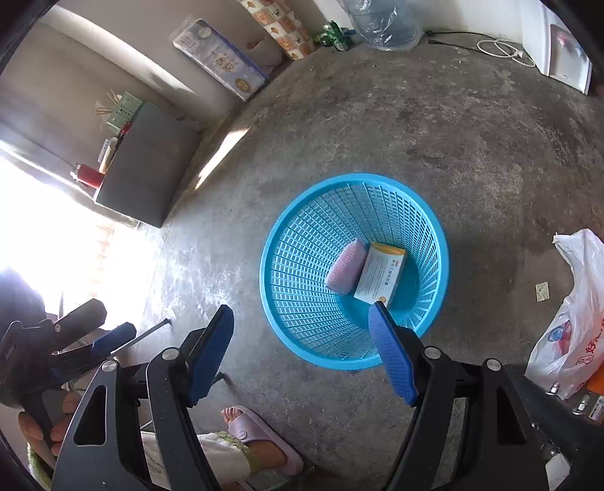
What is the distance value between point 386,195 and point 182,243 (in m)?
0.843

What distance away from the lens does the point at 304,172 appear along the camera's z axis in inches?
24.83

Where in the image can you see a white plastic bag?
[574, 321]

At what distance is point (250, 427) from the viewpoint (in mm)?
444

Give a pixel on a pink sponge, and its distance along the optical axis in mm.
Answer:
[345,272], 424 mm

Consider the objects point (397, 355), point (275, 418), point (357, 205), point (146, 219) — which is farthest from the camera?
point (146, 219)

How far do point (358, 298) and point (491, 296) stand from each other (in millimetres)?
270

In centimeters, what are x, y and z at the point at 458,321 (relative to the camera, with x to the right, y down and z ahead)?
(29.3, 13.3, 33.9)

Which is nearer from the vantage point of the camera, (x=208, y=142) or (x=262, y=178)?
(x=262, y=178)

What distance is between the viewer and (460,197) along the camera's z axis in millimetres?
393

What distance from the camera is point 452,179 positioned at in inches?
16.17

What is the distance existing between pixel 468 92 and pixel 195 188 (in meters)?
1.111

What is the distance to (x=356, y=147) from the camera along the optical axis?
0.563 m

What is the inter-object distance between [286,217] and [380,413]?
41.2 centimetres

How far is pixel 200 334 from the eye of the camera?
8.4 cm

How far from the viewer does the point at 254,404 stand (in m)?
0.500

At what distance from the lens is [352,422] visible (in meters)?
0.375

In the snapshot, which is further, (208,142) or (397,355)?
(208,142)

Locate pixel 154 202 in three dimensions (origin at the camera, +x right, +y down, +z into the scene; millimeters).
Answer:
(-735, -240, 991)
